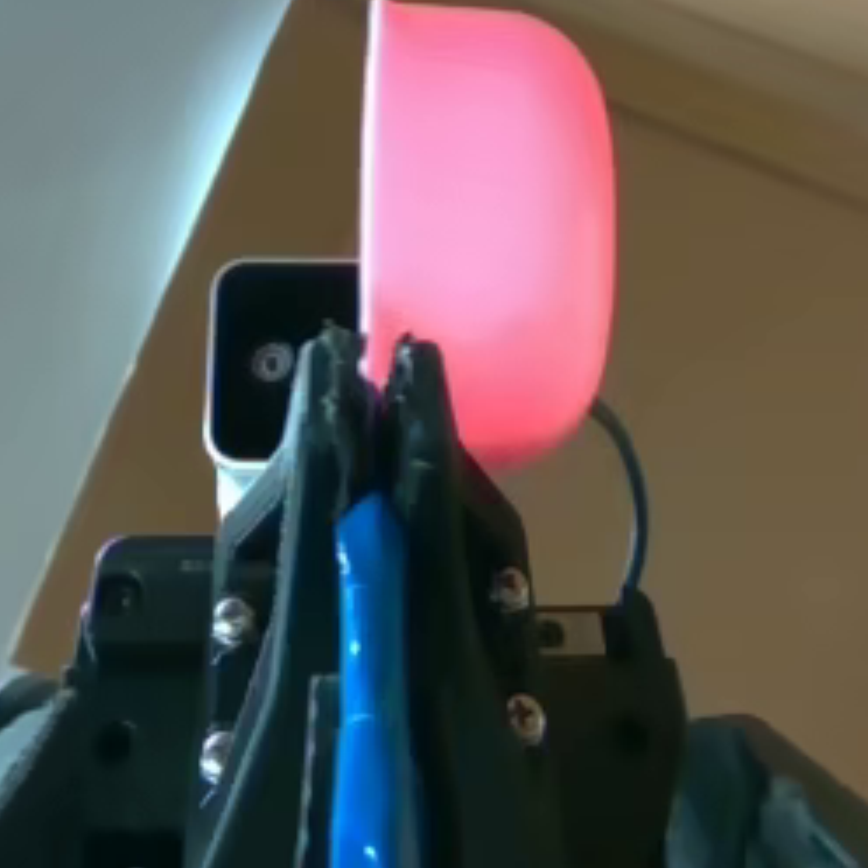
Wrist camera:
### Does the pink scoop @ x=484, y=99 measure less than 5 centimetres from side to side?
Yep.

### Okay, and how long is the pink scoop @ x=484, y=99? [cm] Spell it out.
Six centimetres.

